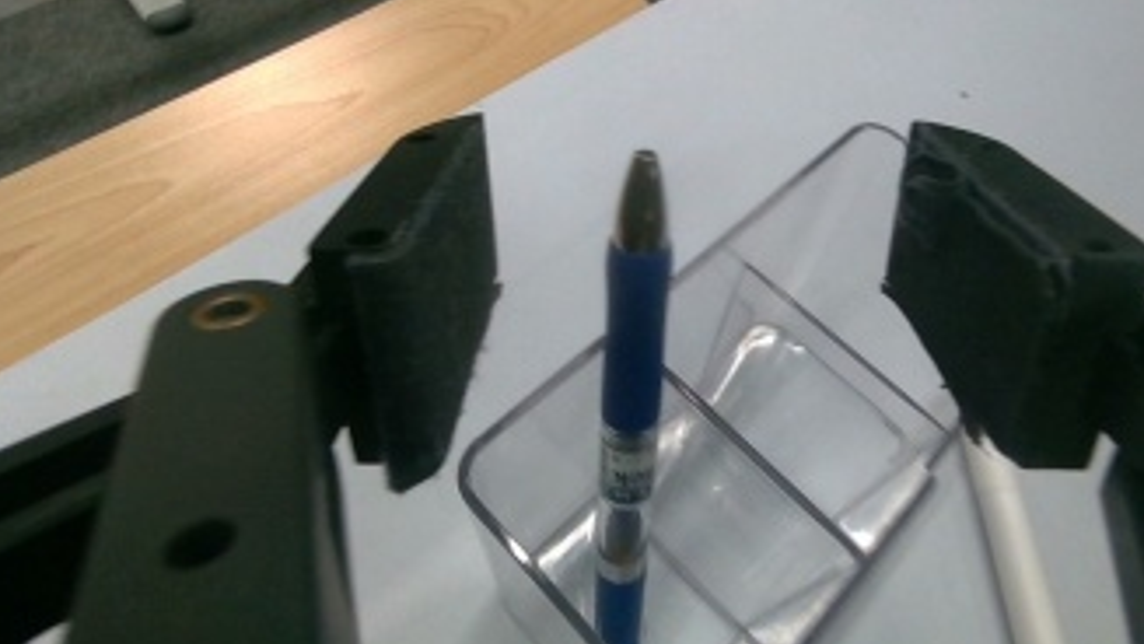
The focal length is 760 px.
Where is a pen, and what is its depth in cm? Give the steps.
Position in the image: (641, 232)
Opposite edges: (604, 408), (660, 410)
Size in the image = sqrt((660 - 604)^2 + (410 - 408)^2) = 56 px
Actual size: about 1.0 cm
Depth = focal length * actual size / size in the image = 760 * 1.0 / 56 = 13.6 cm
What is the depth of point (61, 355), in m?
0.23
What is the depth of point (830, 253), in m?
0.22
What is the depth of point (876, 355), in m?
0.26
